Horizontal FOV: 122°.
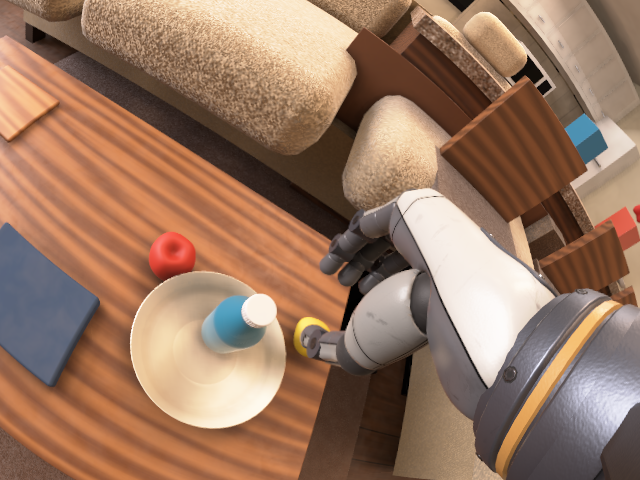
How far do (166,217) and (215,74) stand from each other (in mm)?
337

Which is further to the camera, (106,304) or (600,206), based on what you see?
(600,206)

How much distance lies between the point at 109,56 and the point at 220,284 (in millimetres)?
1244

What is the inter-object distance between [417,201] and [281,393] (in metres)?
0.46

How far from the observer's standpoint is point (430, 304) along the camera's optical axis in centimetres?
8.6

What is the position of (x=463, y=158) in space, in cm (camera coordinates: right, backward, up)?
(40.9, -76.6, 23.2)

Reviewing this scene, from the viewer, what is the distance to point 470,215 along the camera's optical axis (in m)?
0.70

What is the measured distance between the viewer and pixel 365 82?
896 millimetres

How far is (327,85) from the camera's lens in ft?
2.06

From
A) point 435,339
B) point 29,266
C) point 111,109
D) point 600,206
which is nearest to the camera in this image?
point 435,339

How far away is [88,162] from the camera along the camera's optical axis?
1.482ft

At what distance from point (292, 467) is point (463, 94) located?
3.622 feet

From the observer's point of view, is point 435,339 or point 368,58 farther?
point 368,58

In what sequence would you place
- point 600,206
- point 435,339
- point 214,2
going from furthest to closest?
point 600,206 > point 214,2 > point 435,339

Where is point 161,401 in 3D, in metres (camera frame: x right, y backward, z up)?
(-0.217, -0.329, -0.221)

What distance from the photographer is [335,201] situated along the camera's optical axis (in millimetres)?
1246

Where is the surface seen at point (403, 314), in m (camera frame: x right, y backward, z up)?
(0.027, -0.094, -0.025)

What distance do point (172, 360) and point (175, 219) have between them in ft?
0.84

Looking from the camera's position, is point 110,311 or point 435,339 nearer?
point 435,339

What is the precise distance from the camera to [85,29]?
500 millimetres

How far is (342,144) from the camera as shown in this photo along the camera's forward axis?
3.398ft

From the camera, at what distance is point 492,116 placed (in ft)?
2.12

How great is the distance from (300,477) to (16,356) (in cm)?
88.3
